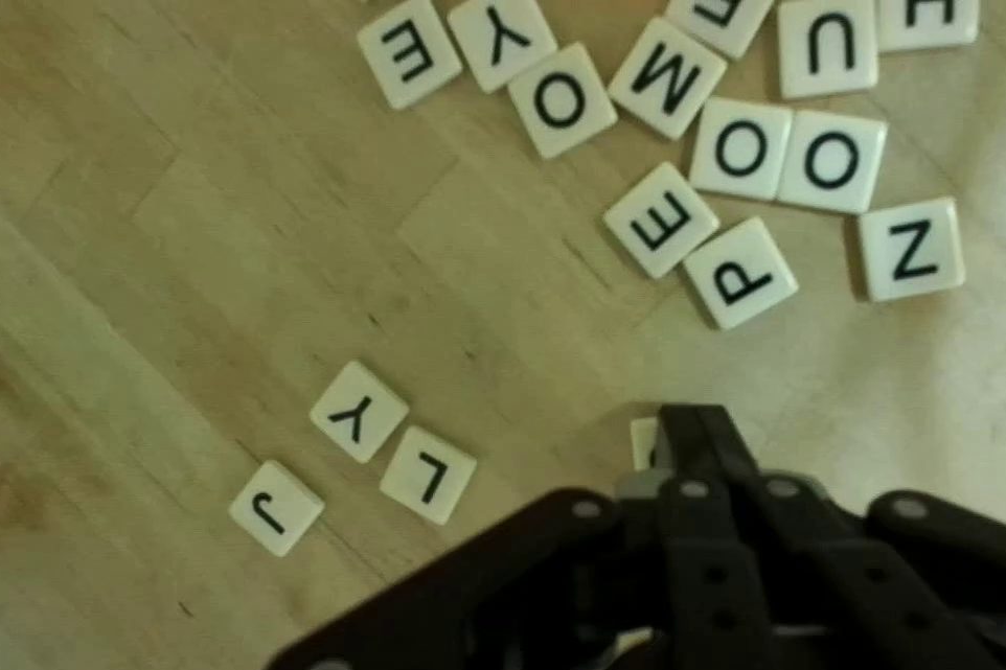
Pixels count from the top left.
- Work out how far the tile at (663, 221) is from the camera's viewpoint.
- Its depth is about 16.7 centimetres.
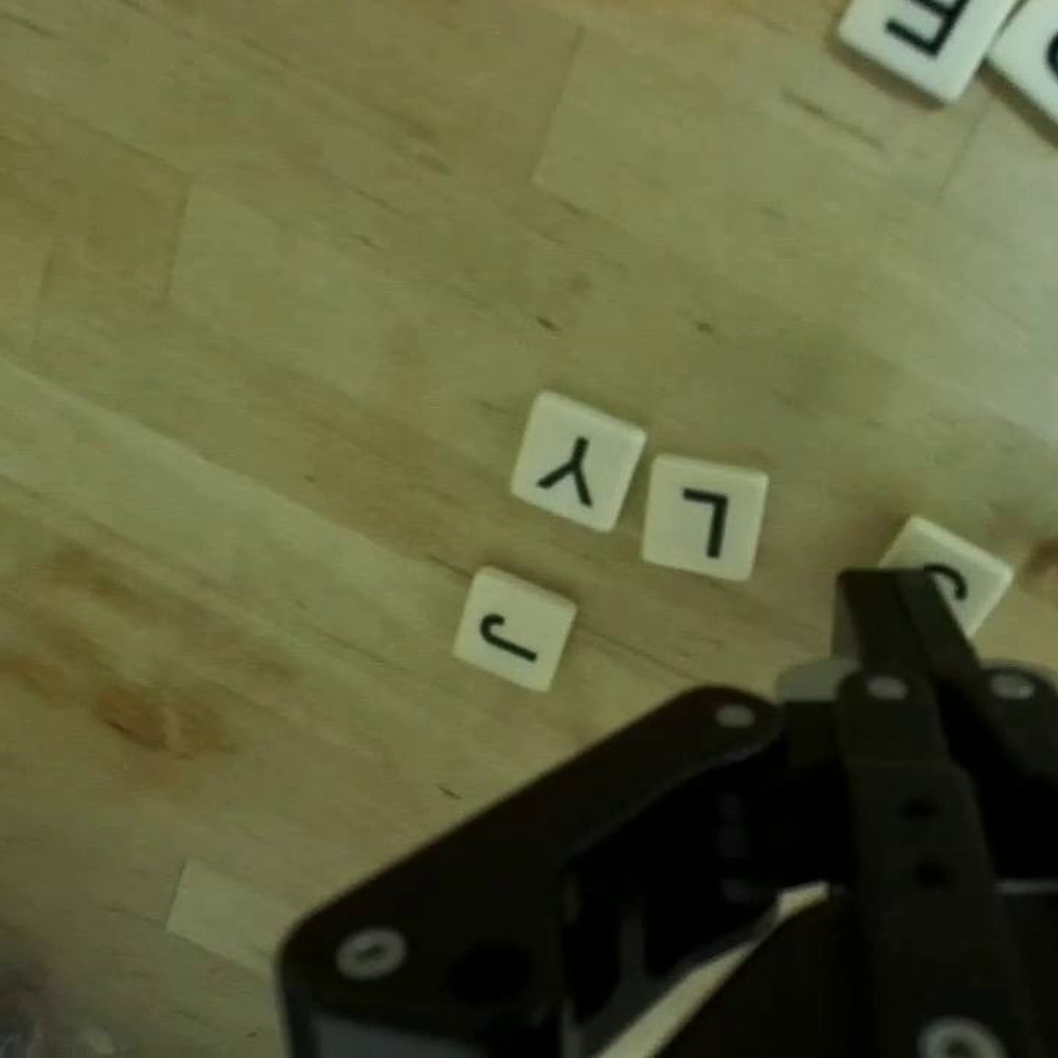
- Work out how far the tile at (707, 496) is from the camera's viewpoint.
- Its depth is about 17.4 centimetres.
